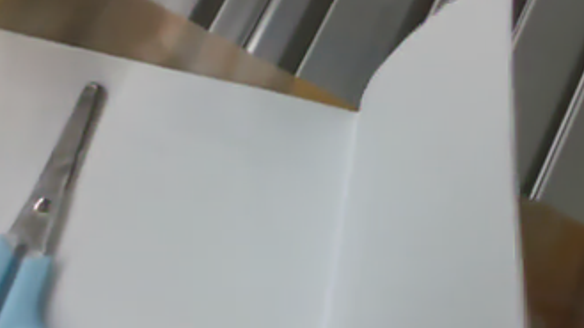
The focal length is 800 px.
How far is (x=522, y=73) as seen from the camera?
36.0 centimetres

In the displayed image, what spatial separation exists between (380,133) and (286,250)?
5.9 cm

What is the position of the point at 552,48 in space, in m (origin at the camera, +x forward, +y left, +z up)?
(0.366, -0.117, 0.052)

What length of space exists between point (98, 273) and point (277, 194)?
7.6 centimetres

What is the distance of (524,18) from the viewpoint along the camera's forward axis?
0.365 m

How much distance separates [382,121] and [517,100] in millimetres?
83

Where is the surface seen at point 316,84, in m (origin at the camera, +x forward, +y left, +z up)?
(0.333, -0.010, 0.033)

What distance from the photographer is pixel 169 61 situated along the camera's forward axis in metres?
0.318

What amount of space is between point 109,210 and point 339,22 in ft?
0.409

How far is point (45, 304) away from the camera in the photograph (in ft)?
0.948

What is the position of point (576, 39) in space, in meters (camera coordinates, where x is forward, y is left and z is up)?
(0.370, -0.129, 0.056)

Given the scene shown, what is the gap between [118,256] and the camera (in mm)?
299

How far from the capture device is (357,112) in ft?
1.096

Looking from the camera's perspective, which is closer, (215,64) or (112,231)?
(112,231)

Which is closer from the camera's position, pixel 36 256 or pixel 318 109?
pixel 36 256

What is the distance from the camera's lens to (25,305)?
28.3 cm

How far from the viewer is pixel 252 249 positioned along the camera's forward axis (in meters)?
0.312

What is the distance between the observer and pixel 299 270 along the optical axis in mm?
316

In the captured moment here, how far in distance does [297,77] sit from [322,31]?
0.92 inches

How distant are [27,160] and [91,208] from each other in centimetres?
2.9

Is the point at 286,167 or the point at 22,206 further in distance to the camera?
the point at 286,167
